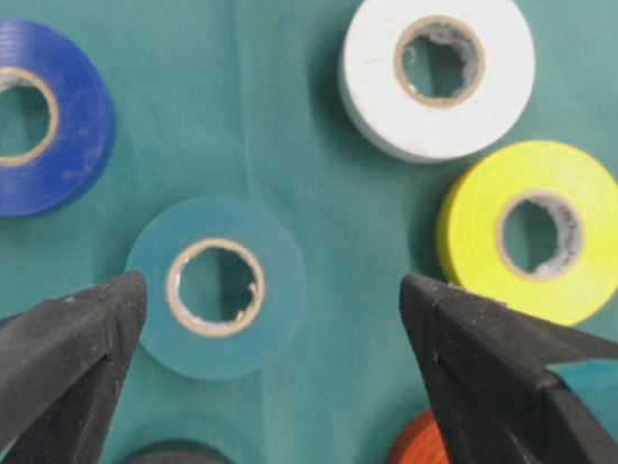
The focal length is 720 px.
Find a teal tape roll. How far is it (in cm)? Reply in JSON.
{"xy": [199, 348], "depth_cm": 28.4}
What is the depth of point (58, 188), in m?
0.282
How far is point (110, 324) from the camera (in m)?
0.138
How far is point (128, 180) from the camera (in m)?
0.301
